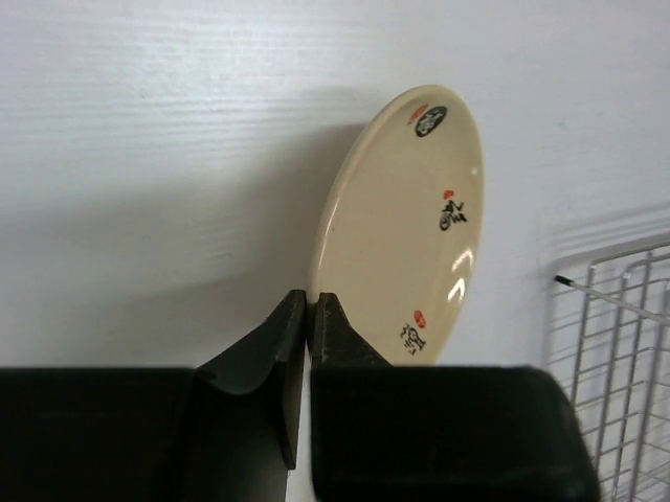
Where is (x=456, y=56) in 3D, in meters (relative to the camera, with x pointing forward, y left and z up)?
(0.235, -0.075, 0.114)

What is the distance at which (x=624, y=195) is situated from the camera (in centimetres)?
31.8

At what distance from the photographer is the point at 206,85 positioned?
0.19m

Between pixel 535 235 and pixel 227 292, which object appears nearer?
pixel 227 292

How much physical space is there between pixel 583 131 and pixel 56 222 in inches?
12.87

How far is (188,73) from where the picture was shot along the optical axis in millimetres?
188

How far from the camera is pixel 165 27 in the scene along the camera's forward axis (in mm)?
180

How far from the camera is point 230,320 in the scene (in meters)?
0.22

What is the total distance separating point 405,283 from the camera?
0.21m

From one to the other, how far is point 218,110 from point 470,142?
0.396 ft

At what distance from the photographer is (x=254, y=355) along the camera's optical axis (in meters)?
0.09

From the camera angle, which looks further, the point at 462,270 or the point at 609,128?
the point at 609,128

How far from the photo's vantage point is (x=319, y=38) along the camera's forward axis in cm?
20.5

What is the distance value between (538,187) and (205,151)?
0.22m

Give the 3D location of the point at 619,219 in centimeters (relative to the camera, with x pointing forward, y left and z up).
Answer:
(32.2, -23.1, 2.8)

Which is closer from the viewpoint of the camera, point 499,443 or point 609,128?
point 499,443

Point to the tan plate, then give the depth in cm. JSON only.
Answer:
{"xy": [403, 230], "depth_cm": 19.4}

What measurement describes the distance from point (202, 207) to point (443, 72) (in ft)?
0.51
